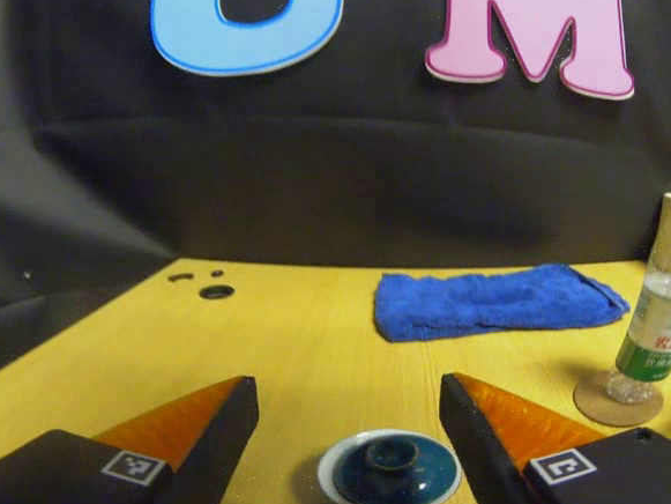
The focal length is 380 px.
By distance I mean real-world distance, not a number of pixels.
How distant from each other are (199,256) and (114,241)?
17.3 centimetres

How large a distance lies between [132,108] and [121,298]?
33.7cm

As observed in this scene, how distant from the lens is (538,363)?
327 mm

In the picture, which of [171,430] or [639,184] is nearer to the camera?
[171,430]

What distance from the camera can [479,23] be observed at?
1.236ft

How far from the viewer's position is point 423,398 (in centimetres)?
30.2

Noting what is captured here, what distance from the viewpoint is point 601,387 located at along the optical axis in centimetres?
26.1

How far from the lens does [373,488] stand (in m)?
0.156

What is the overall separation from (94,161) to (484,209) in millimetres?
662

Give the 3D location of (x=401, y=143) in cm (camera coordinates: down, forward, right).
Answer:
(-17.0, 48.8, 9.2)

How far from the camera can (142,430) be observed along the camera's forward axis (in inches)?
3.77

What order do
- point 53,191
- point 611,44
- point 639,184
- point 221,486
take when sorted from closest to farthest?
point 221,486, point 611,44, point 639,184, point 53,191

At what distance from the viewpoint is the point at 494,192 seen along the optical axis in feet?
1.689

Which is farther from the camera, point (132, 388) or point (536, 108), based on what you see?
point (536, 108)

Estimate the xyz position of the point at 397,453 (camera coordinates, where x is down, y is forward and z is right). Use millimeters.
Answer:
(123, 169, 32)

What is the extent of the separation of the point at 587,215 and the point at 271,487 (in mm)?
616

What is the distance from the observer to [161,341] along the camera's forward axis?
388mm

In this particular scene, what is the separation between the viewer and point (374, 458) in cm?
16.8

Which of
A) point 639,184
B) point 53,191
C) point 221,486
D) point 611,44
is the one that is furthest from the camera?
point 53,191

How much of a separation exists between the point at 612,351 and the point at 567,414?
0.443 ft

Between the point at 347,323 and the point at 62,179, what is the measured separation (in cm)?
57.6

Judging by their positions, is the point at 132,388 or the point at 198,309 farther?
the point at 198,309

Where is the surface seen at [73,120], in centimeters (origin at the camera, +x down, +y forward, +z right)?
(-24.5, 48.9, -46.3)
